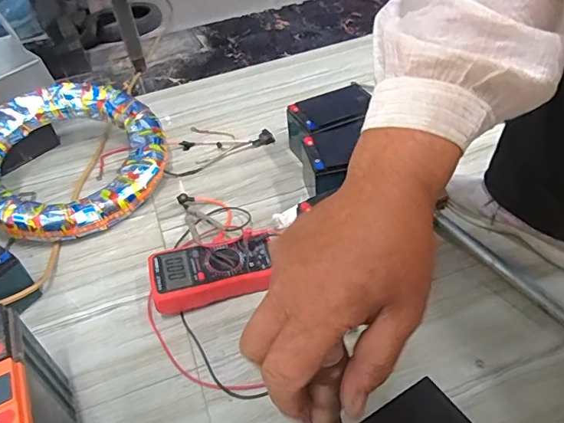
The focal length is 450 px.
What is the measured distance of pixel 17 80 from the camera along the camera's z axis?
95.0cm

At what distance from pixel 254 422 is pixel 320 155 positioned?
418 mm

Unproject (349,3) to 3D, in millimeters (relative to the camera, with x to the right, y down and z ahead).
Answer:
(231, -722, 1564)

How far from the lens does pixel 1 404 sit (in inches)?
15.13

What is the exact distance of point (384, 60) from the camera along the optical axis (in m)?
0.278

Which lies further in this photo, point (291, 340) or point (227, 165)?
point (227, 165)

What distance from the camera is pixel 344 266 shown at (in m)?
0.224

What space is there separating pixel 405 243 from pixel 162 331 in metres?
0.495

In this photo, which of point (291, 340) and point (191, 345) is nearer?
point (291, 340)

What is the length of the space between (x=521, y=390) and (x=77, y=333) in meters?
0.597

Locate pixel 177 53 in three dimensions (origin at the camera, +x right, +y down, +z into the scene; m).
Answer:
(-0.328, -0.495, 1.378)

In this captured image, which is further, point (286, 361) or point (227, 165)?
point (227, 165)

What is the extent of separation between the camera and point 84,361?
61.2 cm

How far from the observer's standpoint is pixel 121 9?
4.102 ft

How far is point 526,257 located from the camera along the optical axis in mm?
698

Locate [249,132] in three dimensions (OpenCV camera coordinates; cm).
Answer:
(-7.4, -17.7, 100.2)

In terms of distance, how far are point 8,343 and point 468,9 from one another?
489mm

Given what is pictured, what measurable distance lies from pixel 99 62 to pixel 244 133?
717mm

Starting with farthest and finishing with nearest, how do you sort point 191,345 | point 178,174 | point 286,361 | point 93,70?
point 93,70 → point 178,174 → point 191,345 → point 286,361

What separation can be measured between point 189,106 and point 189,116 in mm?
57

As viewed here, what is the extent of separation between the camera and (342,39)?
1.339 metres

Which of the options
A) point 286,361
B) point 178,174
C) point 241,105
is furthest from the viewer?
point 241,105

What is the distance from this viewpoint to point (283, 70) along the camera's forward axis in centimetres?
122.7
